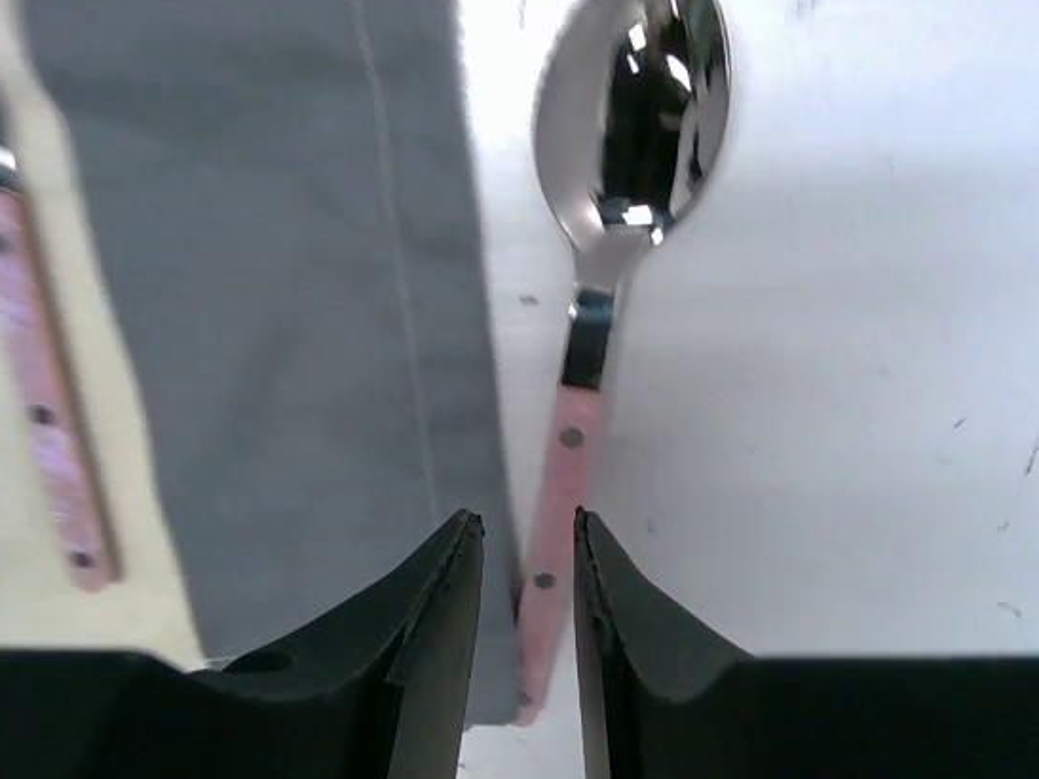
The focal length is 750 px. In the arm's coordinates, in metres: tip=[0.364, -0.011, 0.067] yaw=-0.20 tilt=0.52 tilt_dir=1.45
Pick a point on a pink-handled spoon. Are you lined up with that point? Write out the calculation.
Pink-handled spoon: pixel (572, 407)
Spot straight below the gripper: (543, 435)
Gap right in the image ≈ 0.008 m
Gap up in the image ≈ 0.009 m
Image right, in the arm's axes = (cos(yaw), sin(yaw)) = (cos(-0.20), sin(-0.20)) = (0.980, -0.199)
Image up, in the arm's axes = (-sin(yaw), cos(yaw)) = (0.199, 0.980)
Move = gap right × image right + gap up × image up = 0.008 × (0.980, -0.199) + 0.009 × (0.199, 0.980) = (0.010, 0.007) m
Target = tip + move = (0.364, -0.011) + (0.010, 0.007) = (0.374, -0.004) m
Distance to move = √(0.010² + 0.007²) = 0.012 m
Lined up (within 0.02 m)? 0.012 < 0.02, so yes
